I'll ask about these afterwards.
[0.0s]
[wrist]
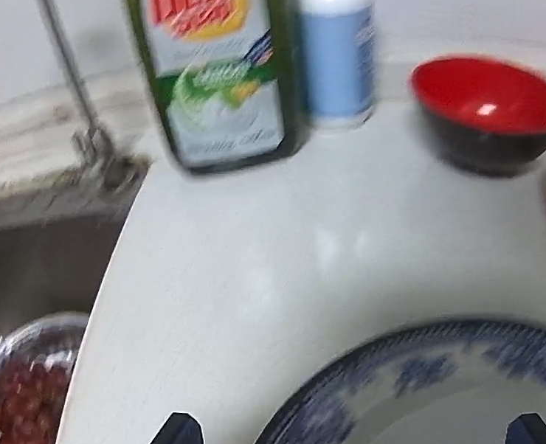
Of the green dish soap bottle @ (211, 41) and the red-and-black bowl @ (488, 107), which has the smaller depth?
The green dish soap bottle.
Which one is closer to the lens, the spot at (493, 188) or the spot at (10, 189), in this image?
The spot at (493, 188).
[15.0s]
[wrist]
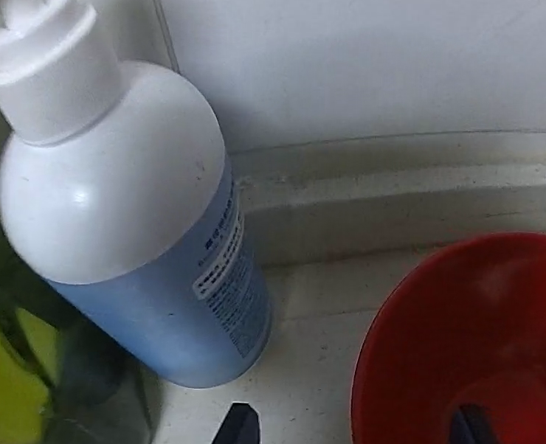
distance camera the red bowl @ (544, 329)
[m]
0.147 m.
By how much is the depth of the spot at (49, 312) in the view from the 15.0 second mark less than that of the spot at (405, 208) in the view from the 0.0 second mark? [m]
0.183 m.
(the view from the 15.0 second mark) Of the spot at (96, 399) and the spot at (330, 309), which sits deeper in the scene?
The spot at (330, 309).
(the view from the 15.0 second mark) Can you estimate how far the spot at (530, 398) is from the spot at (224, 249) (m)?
0.131 m.
